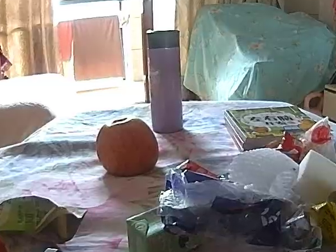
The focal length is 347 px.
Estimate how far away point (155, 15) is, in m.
2.544
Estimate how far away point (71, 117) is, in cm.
73.5
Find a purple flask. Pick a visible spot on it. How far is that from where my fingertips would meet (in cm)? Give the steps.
Where the fingertips would meet: at (215, 244), depth ≈ 13.1 cm
Purple flask: at (164, 82), depth ≈ 61.1 cm
Forward = object depth - fingertip depth = 61.1 - 13.1 = 48.0 cm
Right of the fingertips ≈ -9.2 cm
Down from the fingertips ≈ -16.4 cm
Straight-line distance = √(forward² + right² + down²) = √(48.0² + (-9.2)² + (-16.4)²) = 51.6 cm
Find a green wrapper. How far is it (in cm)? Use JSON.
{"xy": [27, 216], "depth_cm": 31.9}
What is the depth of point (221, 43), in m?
2.185
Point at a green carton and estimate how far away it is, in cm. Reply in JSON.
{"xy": [156, 244], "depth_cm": 28.6}
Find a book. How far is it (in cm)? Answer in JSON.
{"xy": [268, 124], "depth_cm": 58.7}
